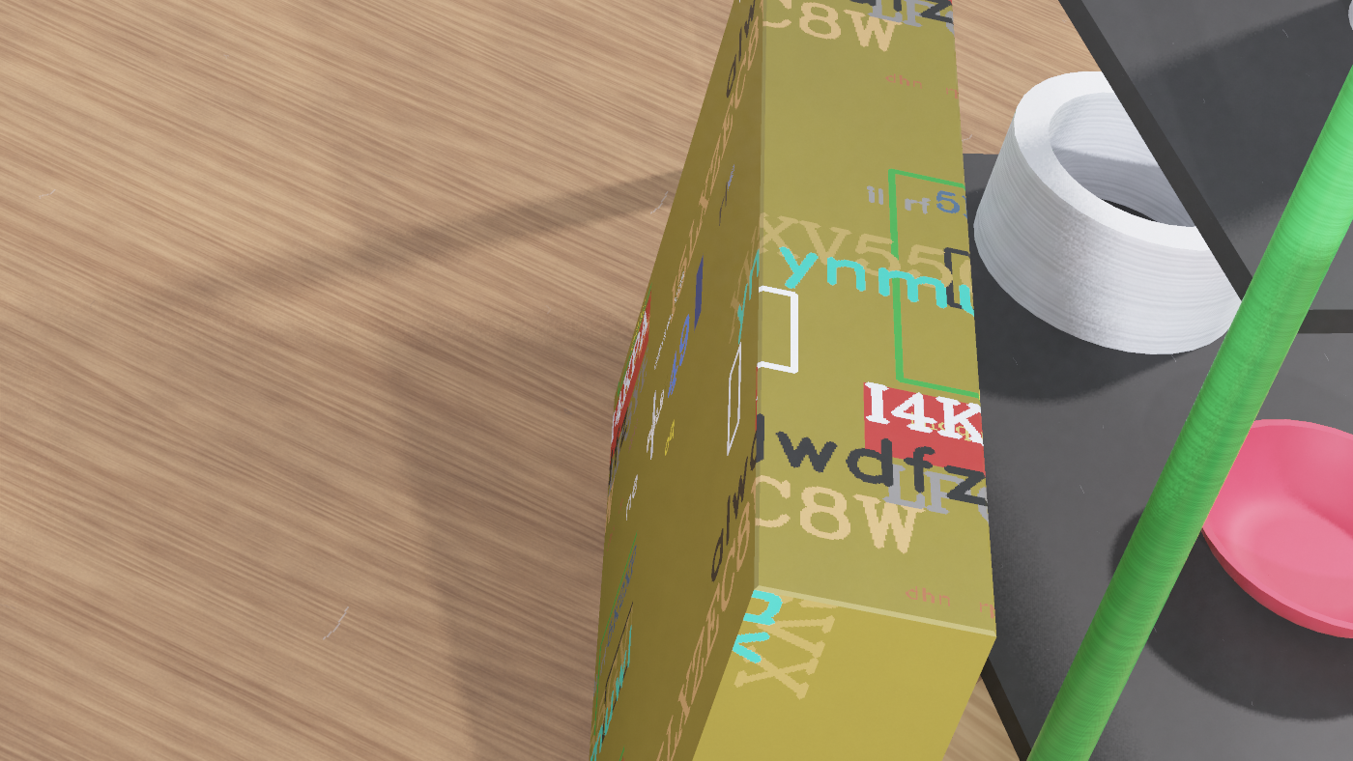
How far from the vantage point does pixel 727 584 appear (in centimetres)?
69.1

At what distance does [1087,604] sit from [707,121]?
201 mm

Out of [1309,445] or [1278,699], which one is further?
[1309,445]

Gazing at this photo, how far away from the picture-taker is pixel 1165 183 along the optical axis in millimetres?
1118

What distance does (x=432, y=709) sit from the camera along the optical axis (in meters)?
0.874

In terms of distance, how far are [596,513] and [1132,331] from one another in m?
0.221

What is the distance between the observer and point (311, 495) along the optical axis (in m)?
0.927

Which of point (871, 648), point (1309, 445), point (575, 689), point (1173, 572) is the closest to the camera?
point (871, 648)

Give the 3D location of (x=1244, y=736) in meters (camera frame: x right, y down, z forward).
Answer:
(0.175, 0.110, 0.931)

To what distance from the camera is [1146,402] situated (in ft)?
3.428

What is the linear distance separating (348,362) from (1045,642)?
9.45 inches

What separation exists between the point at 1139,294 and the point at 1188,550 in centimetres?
23.5

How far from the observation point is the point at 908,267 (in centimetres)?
75.2

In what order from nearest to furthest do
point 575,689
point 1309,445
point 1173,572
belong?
point 1173,572
point 575,689
point 1309,445

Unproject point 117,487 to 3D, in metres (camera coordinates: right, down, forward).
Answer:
(-0.168, 0.032, 0.911)

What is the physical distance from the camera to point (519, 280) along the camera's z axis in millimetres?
1029

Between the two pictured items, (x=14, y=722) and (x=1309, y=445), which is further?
(x=1309, y=445)

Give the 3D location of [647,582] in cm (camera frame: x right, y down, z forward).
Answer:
(-0.8, 5.5, 82.5)

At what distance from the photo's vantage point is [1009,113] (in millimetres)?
1177

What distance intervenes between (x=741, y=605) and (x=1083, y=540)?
13.32 inches

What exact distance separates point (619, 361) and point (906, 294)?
277 millimetres

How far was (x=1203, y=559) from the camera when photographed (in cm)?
98.9

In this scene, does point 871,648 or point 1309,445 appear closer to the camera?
point 871,648
